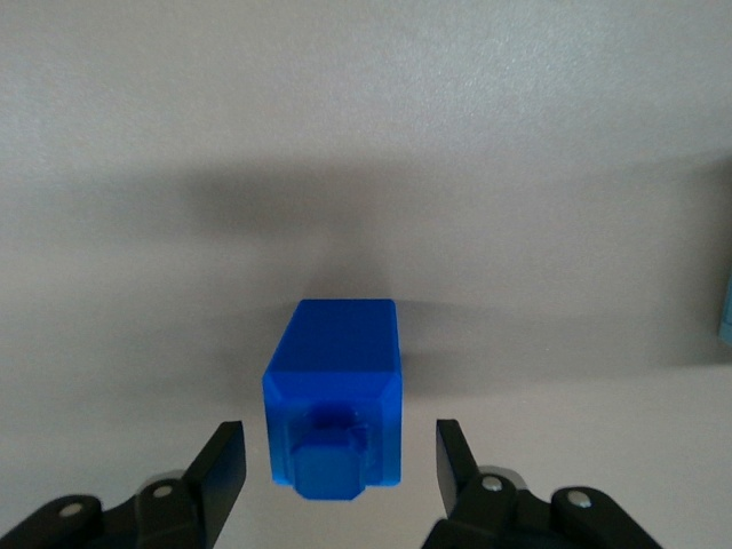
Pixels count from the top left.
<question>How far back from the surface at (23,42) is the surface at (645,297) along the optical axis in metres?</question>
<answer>Around 0.030 m, I think.</answer>
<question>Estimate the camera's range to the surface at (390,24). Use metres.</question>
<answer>About 0.170 m.</answer>
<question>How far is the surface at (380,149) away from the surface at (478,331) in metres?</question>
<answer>Estimated: 0.096 m.</answer>
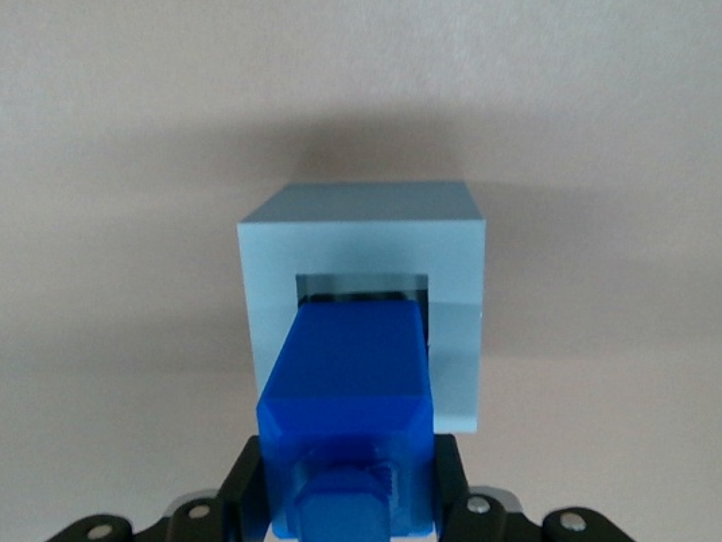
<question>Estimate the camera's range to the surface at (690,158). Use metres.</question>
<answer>About 0.242 m.</answer>
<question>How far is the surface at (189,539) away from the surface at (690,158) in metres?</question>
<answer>Estimated: 0.262 m.</answer>
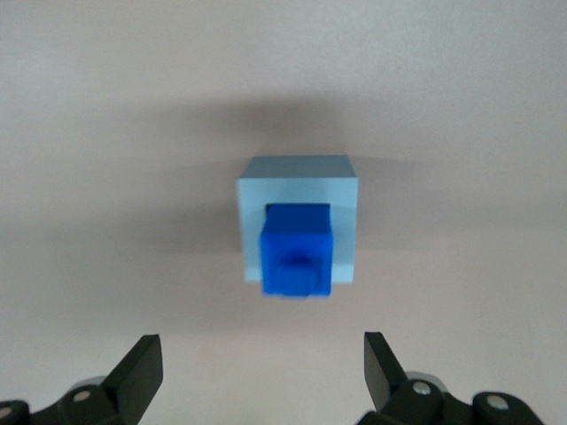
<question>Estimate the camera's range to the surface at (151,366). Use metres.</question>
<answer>About 0.130 m.</answer>
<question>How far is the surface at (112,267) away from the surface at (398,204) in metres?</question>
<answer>Estimated: 0.322 m.</answer>
